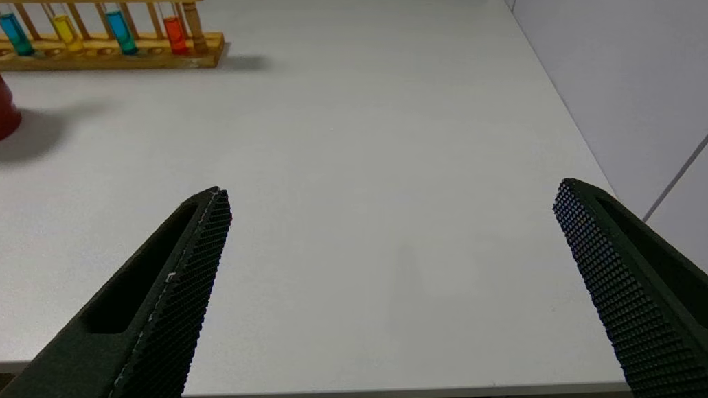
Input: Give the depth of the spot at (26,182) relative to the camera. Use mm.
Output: About 404 millimetres.
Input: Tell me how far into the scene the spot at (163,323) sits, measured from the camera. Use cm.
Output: About 8.3 centimetres.
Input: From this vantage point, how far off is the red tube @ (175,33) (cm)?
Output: About 52.5 centimetres.
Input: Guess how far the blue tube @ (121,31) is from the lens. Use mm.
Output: About 509 millimetres.
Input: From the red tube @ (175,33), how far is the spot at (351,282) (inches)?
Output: About 15.0 inches.
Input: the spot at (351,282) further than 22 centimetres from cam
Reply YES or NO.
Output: YES.
